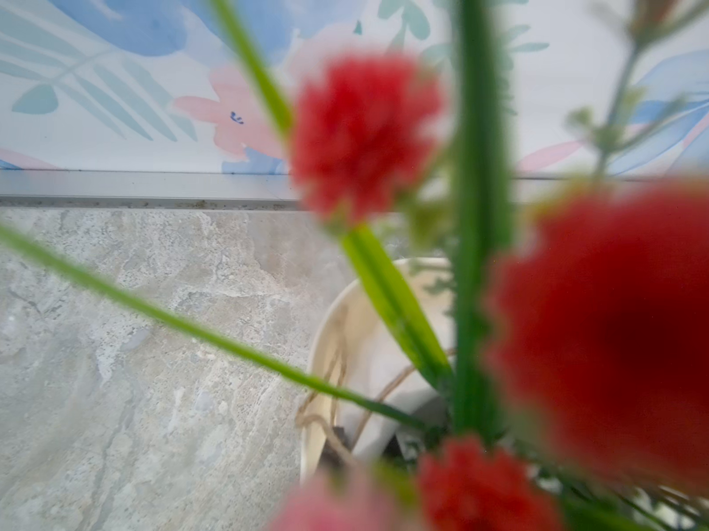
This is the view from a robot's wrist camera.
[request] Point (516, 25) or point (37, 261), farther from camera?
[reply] Point (37, 261).
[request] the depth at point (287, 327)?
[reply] 205 mm.
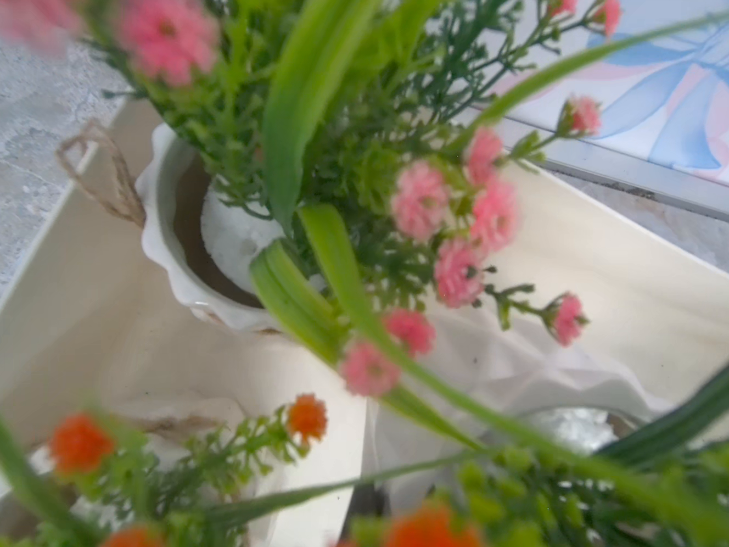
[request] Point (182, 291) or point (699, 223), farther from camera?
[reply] Point (699, 223).
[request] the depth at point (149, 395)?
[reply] 192 mm.
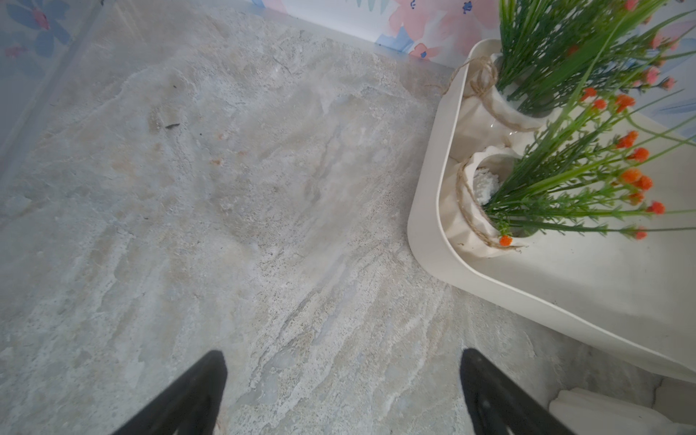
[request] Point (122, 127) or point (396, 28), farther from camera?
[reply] Point (396, 28).
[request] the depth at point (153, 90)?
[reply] 250 mm.
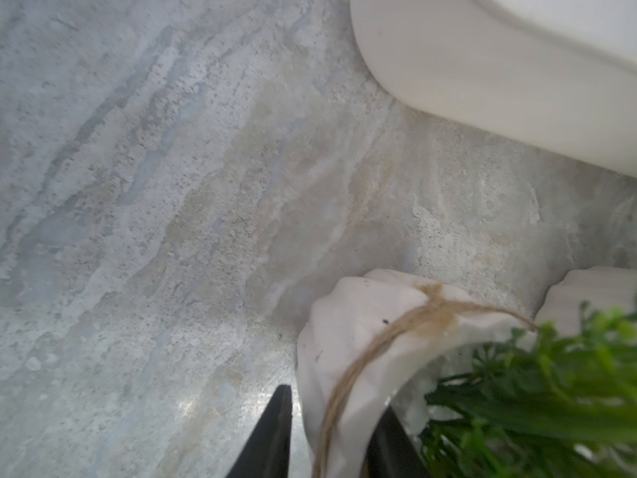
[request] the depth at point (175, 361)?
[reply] 134 mm.
